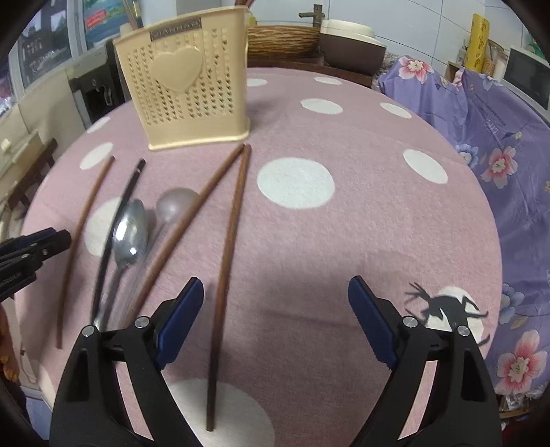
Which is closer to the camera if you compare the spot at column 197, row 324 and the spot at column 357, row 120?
The spot at column 197, row 324.

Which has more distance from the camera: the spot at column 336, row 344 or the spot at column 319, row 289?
The spot at column 319, row 289.

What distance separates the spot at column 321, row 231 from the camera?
157 mm.

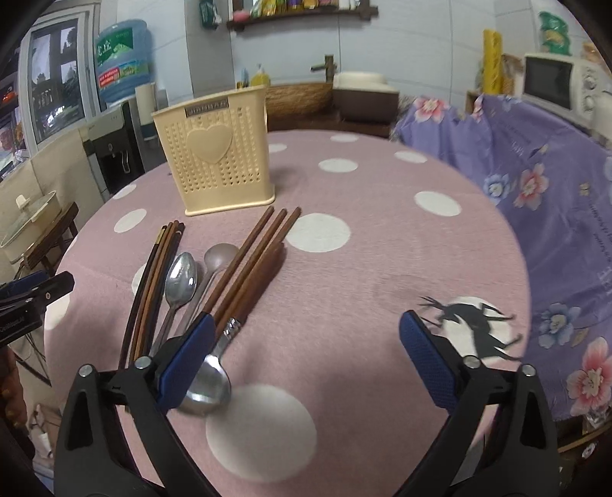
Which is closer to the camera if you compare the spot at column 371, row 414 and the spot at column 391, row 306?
The spot at column 371, row 414.

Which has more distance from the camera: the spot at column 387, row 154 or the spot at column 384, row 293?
The spot at column 387, row 154.

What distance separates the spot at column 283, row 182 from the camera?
361 mm.

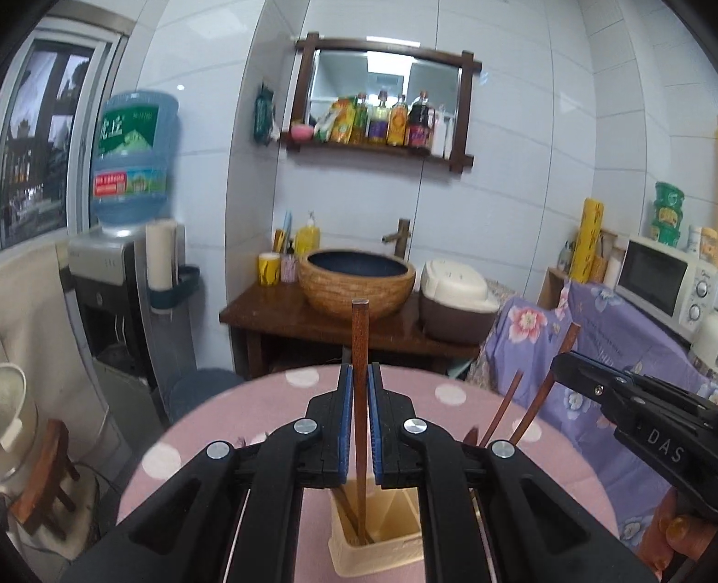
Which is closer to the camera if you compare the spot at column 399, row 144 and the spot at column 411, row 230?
The spot at column 399, row 144.

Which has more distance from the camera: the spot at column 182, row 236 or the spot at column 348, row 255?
The spot at column 348, row 255.

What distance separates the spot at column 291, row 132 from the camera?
940 mm.

